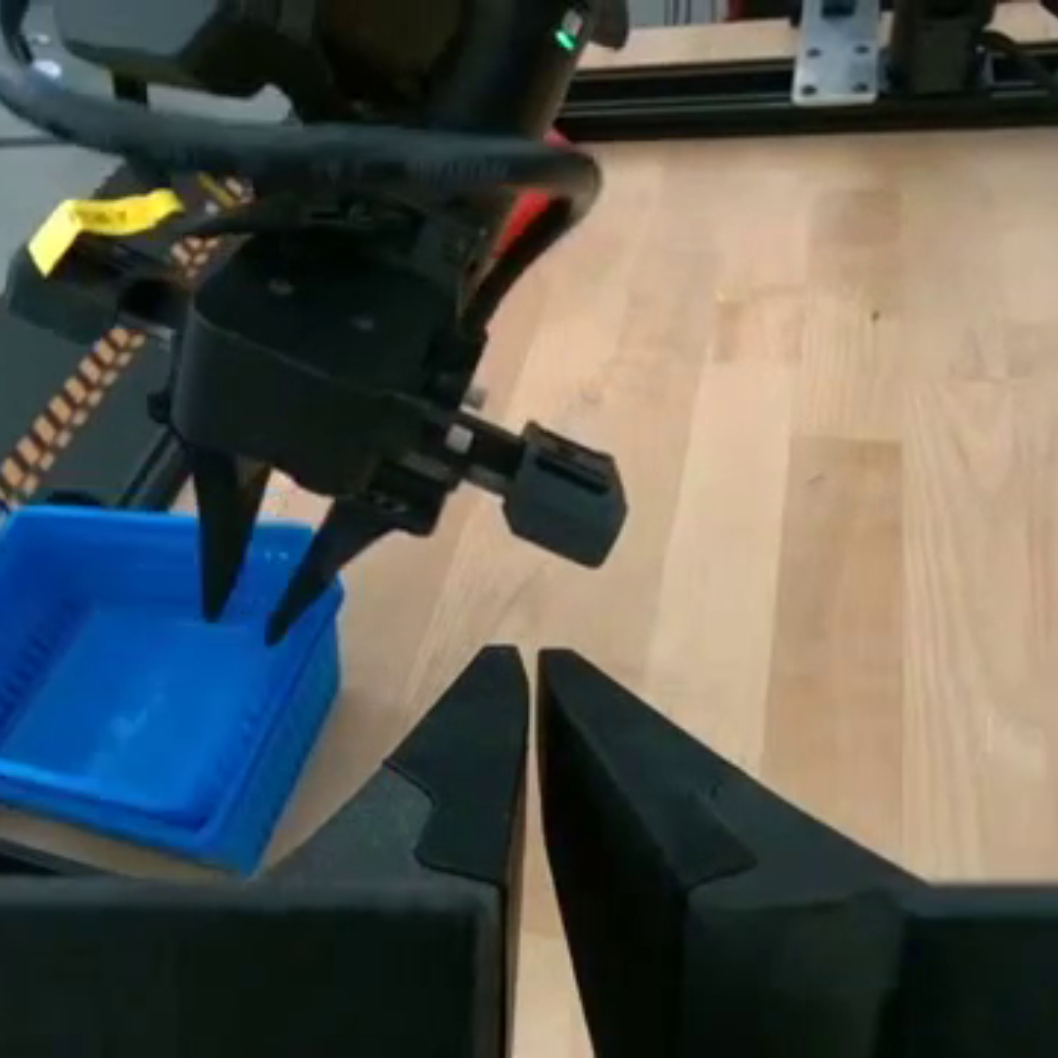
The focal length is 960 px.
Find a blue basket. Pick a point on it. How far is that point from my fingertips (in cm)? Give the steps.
Where the fingertips would meet: pixel (525, 705), depth ≈ 11.0 cm
Blue basket: pixel (119, 715), depth ≈ 39.5 cm
Forward = object depth - fingertip depth = 39.5 - 11.0 = 28.5 cm
Right of the fingertips ≈ -14.2 cm
Down from the fingertips ≈ 5.4 cm
Total distance = sqrt(forward^2 + right^2 + down^2) = sqrt(28.5^2 + (-14.2)^2 + 5.4^2) = 32.3 cm
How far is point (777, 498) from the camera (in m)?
0.42
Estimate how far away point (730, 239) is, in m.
0.55
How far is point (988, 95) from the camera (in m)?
0.57
